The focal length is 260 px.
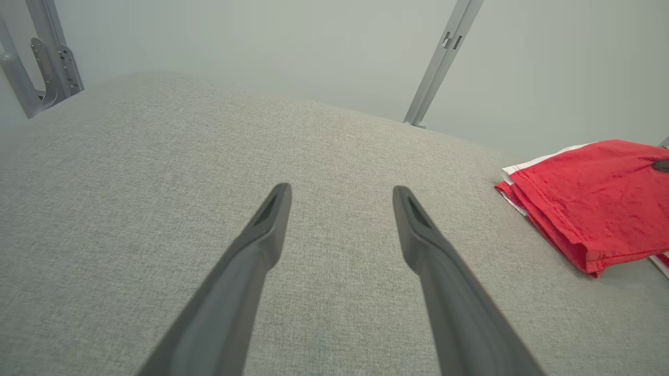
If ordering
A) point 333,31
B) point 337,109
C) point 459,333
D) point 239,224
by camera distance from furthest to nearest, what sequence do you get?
point 333,31
point 337,109
point 239,224
point 459,333

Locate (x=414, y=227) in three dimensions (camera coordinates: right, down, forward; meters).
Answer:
(0.026, 0.015, 0.082)

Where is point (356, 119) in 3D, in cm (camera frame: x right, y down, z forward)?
(3.6, -9.7, 40.6)

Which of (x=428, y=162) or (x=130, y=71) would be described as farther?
(x=130, y=71)

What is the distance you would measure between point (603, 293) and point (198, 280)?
1.242 ft

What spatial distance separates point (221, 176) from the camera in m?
0.24

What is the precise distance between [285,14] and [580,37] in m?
0.76

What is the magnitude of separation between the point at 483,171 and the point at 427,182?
121mm

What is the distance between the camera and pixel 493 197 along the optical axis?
0.32 metres

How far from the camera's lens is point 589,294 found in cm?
23.8

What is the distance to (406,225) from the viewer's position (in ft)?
0.28

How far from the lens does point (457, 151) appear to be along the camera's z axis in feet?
1.33

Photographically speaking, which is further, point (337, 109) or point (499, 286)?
point (337, 109)

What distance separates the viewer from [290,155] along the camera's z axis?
11.10 inches

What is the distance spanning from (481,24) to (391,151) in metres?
0.52

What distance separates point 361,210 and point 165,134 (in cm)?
22.0

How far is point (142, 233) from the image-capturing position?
0.596ft

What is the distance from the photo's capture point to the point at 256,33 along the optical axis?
60.5 centimetres

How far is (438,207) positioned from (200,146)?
0.26 metres

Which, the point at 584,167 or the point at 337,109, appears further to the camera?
the point at 337,109

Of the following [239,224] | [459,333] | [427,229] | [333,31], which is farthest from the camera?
[333,31]

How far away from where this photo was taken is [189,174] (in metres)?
0.23

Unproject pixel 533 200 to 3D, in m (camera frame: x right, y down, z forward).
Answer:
(0.237, 0.024, 0.296)
